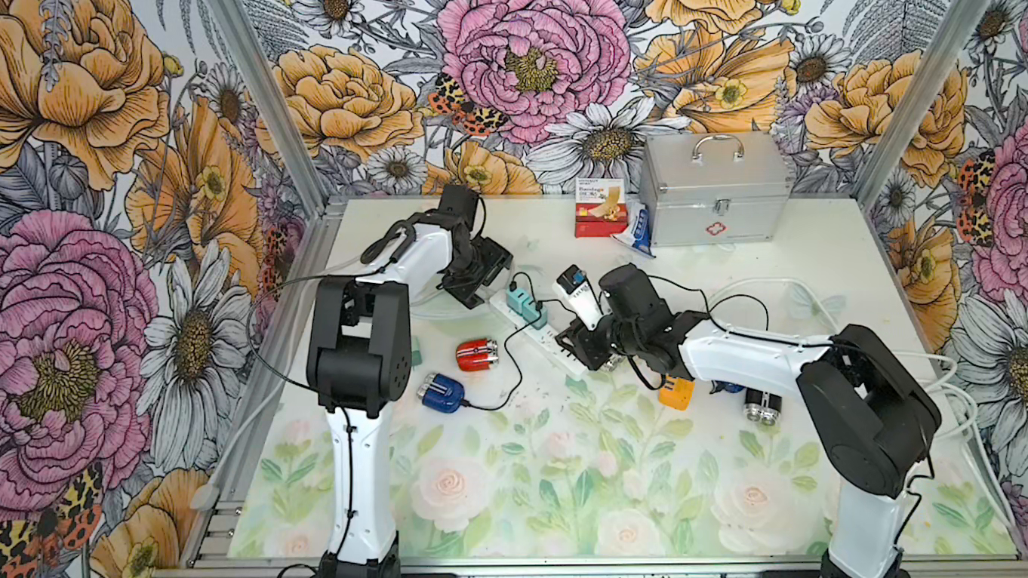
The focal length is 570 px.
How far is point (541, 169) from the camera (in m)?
1.223
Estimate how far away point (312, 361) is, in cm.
59.5
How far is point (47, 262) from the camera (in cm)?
62.3
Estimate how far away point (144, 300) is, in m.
0.765
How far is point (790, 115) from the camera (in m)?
1.128
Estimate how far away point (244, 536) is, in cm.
81.5
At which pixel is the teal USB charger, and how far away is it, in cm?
(519, 302), 98.8 cm
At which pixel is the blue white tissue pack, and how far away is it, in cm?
(636, 235), 112.6 cm
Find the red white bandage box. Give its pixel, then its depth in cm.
(601, 207), 116.9 cm
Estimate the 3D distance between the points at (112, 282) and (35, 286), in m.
0.103
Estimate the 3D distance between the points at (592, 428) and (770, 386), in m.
0.395
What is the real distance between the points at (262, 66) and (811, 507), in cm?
114.6
